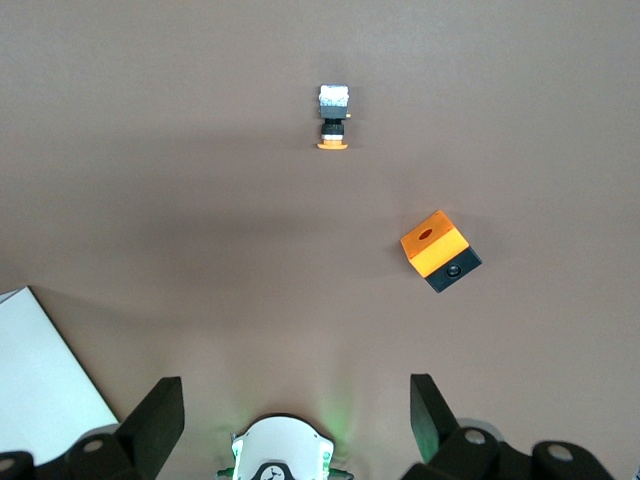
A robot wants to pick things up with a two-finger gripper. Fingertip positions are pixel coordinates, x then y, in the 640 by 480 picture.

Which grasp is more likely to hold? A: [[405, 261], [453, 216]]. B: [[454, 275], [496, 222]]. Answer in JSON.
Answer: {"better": "A", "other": "slips"}

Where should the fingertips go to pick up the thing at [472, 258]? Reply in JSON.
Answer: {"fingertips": [[413, 272], [468, 231]]}

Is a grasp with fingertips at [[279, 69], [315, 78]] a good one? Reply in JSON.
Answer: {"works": false, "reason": "misses"}

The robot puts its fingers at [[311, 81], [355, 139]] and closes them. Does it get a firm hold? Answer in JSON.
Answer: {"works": true}

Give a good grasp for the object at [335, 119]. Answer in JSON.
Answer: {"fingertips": [[312, 116], [357, 118]]}

